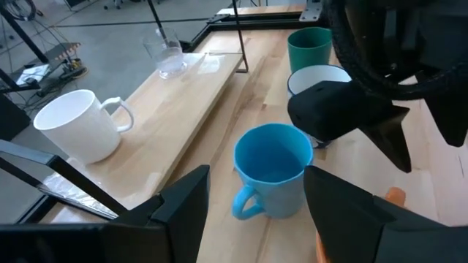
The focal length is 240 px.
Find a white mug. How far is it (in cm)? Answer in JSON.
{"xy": [74, 121], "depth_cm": 31.2}
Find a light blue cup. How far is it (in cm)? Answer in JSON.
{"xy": [273, 152], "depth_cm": 31.7}
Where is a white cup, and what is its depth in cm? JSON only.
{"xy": [311, 75], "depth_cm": 34.3}
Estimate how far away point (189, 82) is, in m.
0.49
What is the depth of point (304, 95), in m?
0.19
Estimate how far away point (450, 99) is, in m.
0.19
